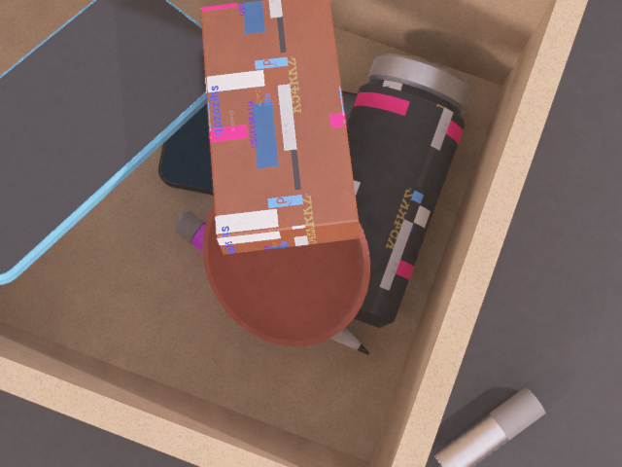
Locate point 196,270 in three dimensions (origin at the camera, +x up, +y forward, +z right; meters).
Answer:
(-0.022, 0.586, -0.067)

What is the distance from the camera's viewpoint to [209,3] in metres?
0.607

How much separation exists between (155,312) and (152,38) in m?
0.175

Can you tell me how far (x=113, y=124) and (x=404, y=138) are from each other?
0.502 feet

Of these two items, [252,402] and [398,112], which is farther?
[252,402]

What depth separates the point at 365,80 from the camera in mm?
598

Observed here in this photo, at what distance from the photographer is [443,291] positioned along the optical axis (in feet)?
1.541

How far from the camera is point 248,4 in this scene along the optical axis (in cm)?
46.5

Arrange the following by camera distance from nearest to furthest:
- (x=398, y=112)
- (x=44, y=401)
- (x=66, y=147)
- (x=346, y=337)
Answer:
1. (x=44, y=401)
2. (x=66, y=147)
3. (x=398, y=112)
4. (x=346, y=337)

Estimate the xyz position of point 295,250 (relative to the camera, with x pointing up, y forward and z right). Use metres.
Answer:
(-0.009, 0.515, -0.008)

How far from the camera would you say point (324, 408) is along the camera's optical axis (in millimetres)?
573

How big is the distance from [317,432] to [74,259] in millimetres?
175

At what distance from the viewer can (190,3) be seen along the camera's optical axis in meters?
0.608

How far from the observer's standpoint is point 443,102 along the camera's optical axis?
20.80 inches

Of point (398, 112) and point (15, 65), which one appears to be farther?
point (398, 112)

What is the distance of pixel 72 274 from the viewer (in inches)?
23.14

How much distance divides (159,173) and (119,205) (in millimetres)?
32

